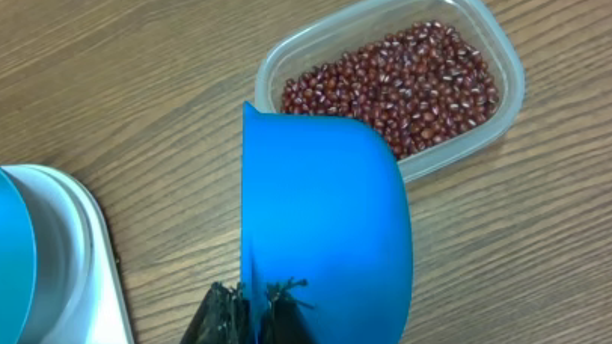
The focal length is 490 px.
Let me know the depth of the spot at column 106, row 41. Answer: ~42.1 cm
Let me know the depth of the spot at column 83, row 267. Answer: ~34.6 cm
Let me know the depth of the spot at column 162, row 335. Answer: ~36.5 cm
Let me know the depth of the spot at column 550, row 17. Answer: ~38.4 cm
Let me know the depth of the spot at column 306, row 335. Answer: ~7.4 cm
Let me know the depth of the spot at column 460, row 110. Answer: ~31.9 cm
